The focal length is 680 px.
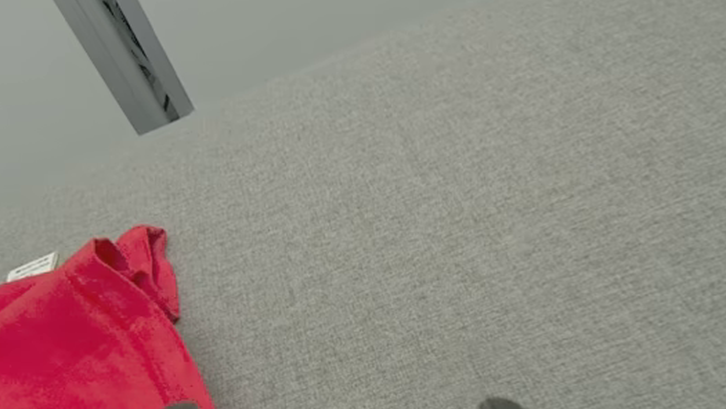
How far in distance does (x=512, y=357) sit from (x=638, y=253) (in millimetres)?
56

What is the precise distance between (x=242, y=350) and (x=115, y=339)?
0.043m

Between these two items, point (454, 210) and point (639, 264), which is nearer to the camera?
point (639, 264)

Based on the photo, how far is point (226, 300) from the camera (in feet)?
0.844

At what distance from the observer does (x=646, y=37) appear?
0.330m

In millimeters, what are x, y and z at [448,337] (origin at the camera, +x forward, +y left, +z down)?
(214, -27, 42)

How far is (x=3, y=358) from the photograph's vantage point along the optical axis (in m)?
0.244

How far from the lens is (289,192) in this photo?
305 millimetres

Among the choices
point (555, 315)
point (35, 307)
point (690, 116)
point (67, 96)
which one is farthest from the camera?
point (67, 96)

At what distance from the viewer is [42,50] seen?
0.657 metres

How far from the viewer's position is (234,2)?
68.1 centimetres

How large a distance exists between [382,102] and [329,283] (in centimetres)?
12.8

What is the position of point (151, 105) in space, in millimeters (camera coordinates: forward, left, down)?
(715, 214, -97)

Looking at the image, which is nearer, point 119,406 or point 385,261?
point 119,406

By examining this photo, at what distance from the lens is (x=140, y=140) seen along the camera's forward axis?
427 mm

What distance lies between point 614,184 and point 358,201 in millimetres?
97

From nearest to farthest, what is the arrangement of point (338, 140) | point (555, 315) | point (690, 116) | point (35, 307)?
point (555, 315), point (35, 307), point (690, 116), point (338, 140)

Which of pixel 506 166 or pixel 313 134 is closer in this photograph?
pixel 506 166

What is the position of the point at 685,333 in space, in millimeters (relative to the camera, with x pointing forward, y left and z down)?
(194, -91, 36)

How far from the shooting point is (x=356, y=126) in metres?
0.338

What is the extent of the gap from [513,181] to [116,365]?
15.9 cm

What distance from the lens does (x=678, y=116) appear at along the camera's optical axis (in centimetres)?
27.4

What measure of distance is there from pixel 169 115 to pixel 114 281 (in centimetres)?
52.4
